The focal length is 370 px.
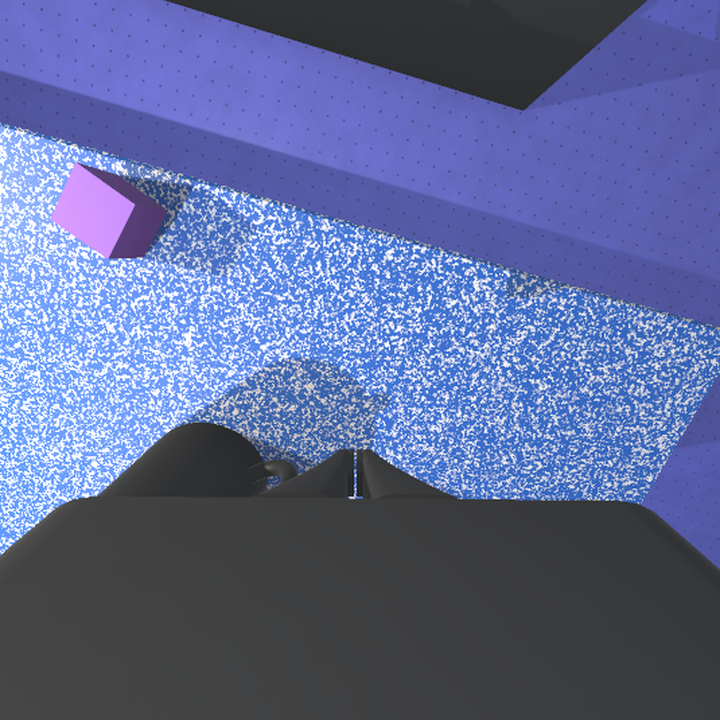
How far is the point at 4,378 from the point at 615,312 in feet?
1.255

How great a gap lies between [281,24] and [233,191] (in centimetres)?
74.0

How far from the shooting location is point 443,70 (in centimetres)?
71.2

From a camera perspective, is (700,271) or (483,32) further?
(700,271)

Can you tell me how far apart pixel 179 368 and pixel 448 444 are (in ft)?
0.593

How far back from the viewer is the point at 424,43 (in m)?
0.643

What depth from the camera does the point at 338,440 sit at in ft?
0.808

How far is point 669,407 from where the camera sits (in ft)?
0.772

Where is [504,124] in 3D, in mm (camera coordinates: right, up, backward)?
(301, 490, -789)

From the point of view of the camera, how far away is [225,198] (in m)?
0.206

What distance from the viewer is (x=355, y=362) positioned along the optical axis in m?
0.231

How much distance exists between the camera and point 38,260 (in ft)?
0.711

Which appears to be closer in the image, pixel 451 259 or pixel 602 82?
pixel 451 259

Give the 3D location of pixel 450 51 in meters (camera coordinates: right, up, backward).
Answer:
(0.154, 0.525, -0.646)

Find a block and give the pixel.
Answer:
[108,213]

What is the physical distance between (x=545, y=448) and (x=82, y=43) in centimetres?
110.8

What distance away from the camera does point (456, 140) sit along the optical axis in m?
0.798

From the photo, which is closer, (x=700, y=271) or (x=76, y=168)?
(x=76, y=168)
